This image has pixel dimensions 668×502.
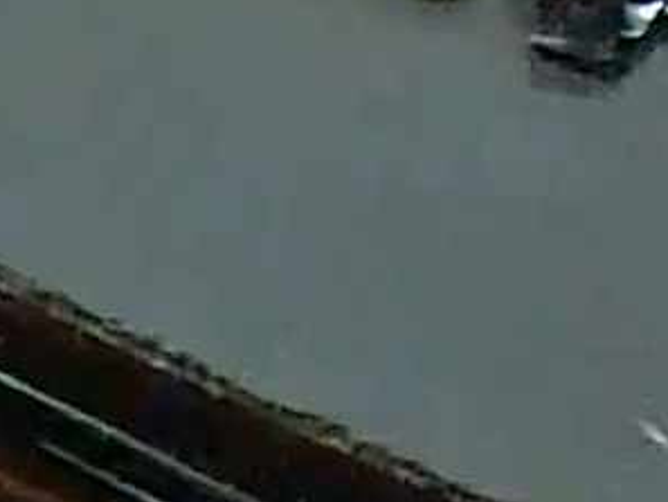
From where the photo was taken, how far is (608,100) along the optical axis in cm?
22.4

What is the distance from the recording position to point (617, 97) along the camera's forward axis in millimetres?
223

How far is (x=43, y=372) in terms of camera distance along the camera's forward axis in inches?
8.19

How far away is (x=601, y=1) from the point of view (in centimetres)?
22.9
